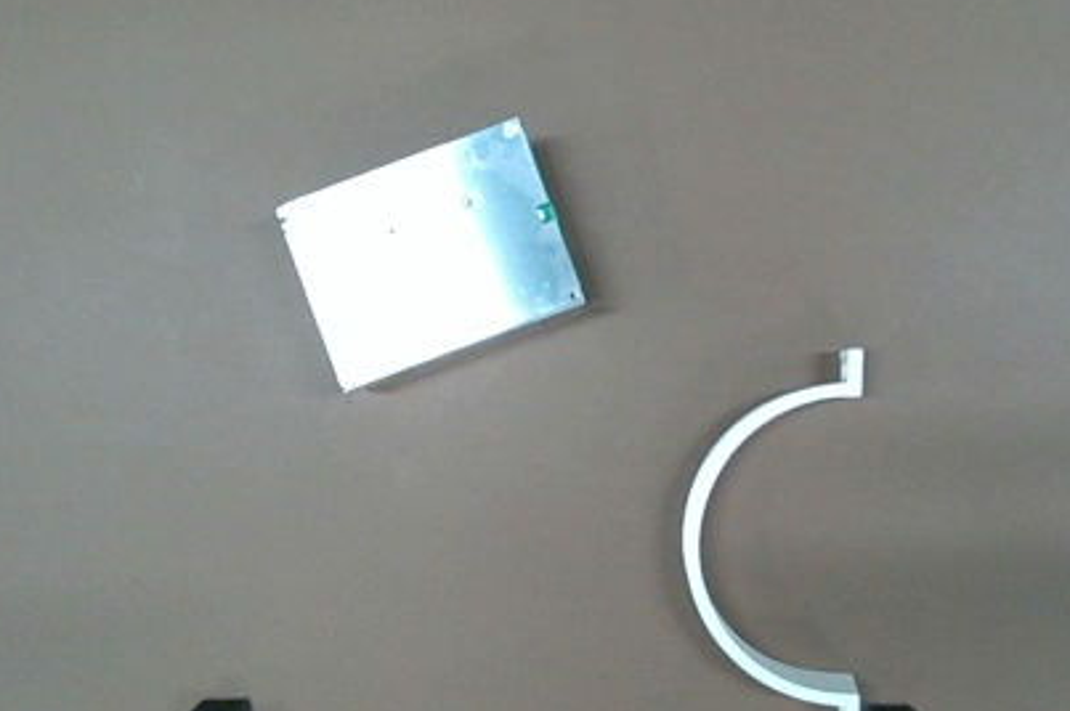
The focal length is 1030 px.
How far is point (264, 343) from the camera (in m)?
0.551
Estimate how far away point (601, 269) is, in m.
0.548
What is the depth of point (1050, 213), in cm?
54.5
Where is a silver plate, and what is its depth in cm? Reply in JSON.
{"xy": [428, 256], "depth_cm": 51.2}
